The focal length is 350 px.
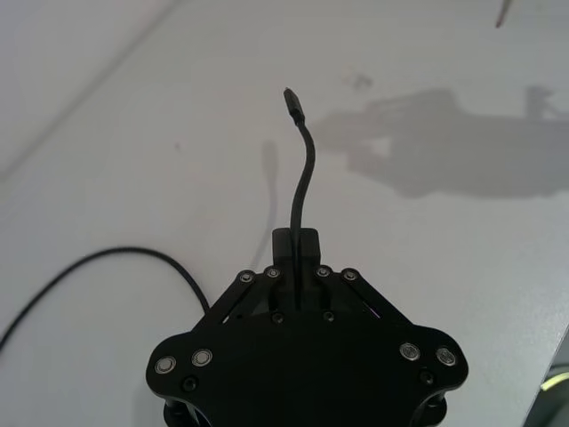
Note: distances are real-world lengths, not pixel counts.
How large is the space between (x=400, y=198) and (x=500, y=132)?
0.109 m

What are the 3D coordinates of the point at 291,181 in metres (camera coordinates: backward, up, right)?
(-0.282, 0.027, 0.006)

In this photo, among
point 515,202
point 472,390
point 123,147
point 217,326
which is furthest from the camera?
point 123,147

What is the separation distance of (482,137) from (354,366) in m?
0.257

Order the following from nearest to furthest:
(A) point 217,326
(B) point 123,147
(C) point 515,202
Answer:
(A) point 217,326 → (C) point 515,202 → (B) point 123,147

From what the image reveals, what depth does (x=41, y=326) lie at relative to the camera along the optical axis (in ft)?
0.809

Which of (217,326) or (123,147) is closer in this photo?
(217,326)

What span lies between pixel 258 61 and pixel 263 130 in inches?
3.65

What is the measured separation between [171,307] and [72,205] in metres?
0.135

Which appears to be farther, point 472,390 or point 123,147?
point 123,147

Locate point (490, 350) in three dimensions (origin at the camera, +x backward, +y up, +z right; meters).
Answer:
(-0.207, -0.081, 0.124)

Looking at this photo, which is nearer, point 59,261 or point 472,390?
point 472,390

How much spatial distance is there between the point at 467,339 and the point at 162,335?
0.193 meters

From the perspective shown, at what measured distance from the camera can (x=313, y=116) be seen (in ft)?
1.006

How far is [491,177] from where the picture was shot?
26.2 centimetres

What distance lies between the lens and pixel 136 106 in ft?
1.118

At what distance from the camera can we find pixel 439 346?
0.101 m

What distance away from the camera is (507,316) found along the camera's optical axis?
215 millimetres

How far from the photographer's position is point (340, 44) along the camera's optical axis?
1.157ft

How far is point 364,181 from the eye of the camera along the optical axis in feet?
0.886

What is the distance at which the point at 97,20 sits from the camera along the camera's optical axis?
0.373m

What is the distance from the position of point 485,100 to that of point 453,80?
1.34 inches

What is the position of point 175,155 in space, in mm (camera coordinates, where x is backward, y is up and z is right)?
(-307, 53, -95)
